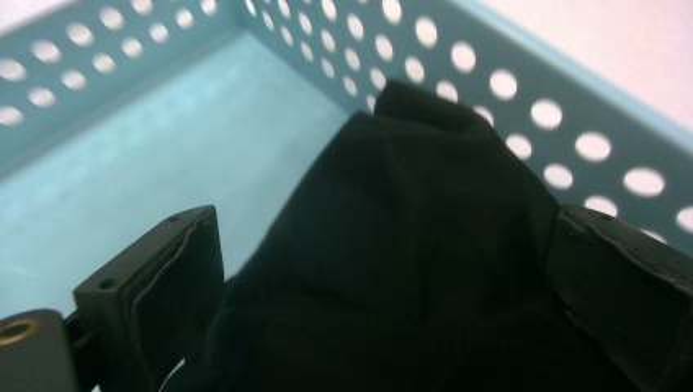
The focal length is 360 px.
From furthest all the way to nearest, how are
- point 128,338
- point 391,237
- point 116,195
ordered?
point 116,195 → point 391,237 → point 128,338

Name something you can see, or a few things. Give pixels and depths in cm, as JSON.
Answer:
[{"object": "black cloth", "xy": [409, 245], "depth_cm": 12.6}, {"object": "basket wall", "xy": [507, 82], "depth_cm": 10.3}]

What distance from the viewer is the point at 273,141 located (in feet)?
0.57

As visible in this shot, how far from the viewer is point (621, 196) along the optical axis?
0.10 meters

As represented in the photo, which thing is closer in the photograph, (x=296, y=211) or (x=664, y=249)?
(x=664, y=249)

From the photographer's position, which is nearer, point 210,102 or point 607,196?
point 607,196

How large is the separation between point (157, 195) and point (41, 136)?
5.9 cm

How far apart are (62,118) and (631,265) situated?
21.5cm

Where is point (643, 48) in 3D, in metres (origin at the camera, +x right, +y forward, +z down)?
(0.182, 0.217, -0.091)

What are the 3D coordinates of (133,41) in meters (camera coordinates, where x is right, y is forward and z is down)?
(-0.101, 0.166, -0.073)

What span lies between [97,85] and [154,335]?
0.507 feet

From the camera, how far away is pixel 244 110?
0.18m

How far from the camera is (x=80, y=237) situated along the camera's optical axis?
6.06 inches

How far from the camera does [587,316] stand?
7.5cm

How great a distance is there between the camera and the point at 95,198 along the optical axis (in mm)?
161

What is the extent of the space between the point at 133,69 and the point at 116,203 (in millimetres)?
67

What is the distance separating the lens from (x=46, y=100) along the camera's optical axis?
155 mm

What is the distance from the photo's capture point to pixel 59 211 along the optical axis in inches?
6.21
